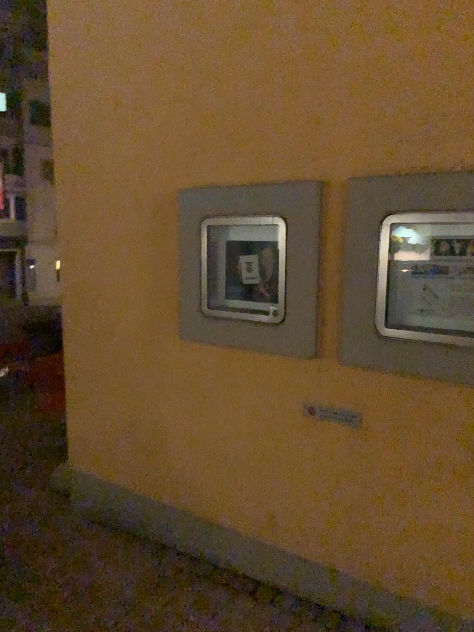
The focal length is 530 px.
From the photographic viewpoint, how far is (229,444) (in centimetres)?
245

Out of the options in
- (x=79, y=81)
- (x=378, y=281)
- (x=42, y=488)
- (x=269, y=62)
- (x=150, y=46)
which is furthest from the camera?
(x=42, y=488)

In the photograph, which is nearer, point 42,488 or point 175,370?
point 175,370

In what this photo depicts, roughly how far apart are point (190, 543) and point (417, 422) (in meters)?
1.39

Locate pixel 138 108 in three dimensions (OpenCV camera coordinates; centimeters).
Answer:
(-47, -96, 255)

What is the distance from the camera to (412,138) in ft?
6.01

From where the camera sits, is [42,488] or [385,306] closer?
[385,306]

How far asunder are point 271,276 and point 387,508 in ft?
3.38

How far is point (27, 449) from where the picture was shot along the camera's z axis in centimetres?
455

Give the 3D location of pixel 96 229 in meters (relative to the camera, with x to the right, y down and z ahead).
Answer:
(-0.74, -0.42, 2.81)

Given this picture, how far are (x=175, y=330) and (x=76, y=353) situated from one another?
30.3 inches

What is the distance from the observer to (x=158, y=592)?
2398mm

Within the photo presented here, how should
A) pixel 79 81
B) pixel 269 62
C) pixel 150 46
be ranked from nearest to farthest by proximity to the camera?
1. pixel 269 62
2. pixel 150 46
3. pixel 79 81

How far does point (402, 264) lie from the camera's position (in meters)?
1.93

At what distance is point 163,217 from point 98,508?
1723mm

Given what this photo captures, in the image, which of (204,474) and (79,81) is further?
(79,81)

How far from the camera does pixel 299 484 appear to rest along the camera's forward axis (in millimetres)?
2262

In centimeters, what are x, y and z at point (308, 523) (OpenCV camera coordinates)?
(31, 91, 225)

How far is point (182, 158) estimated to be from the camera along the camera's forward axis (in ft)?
7.96

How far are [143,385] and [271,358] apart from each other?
0.81 m

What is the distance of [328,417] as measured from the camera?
2.14 meters

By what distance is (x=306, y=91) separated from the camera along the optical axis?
2.04 metres

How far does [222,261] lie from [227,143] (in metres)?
0.51
